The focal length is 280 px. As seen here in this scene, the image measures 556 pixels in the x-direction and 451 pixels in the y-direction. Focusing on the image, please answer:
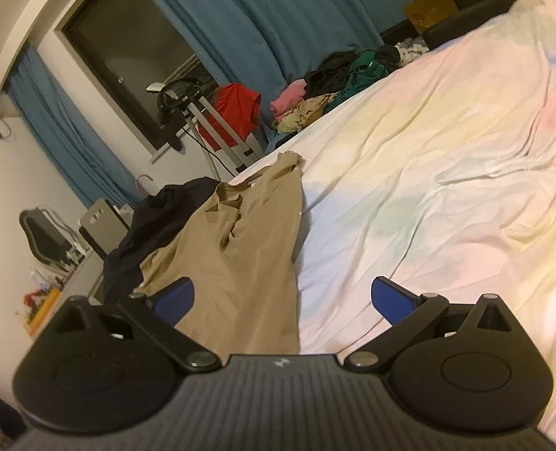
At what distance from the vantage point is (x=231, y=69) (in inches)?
56.13

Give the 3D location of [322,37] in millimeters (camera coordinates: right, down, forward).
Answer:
(262, -1120, 1362)

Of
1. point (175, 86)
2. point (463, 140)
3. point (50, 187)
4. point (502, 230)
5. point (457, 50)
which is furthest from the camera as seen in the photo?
point (50, 187)

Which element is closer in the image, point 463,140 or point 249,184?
point 463,140

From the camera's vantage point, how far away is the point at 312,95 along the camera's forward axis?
1319mm

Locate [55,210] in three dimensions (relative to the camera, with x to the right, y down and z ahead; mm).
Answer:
(-1869, -112, 1776)

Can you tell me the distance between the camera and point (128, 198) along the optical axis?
2095mm

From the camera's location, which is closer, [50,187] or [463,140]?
[463,140]

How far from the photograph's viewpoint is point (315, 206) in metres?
0.43

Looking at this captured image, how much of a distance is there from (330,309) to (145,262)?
21.10 inches

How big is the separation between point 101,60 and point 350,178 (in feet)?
7.51

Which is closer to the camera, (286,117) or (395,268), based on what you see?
(395,268)

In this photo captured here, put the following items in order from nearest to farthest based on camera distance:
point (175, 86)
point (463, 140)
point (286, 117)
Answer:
point (463, 140) → point (175, 86) → point (286, 117)

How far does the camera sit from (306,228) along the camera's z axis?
16.04 inches

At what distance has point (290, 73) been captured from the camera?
4.794 feet

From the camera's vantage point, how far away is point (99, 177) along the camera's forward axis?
2005mm

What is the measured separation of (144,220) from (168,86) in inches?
30.30

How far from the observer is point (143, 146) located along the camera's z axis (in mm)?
1929

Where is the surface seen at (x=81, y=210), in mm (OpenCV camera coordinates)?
(-1815, -121, 2098)

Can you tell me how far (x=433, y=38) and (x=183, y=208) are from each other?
1.14m

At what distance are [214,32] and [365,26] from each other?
0.92 meters

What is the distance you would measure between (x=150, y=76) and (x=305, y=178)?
191.0 centimetres

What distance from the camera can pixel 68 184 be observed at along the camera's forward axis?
200.3cm
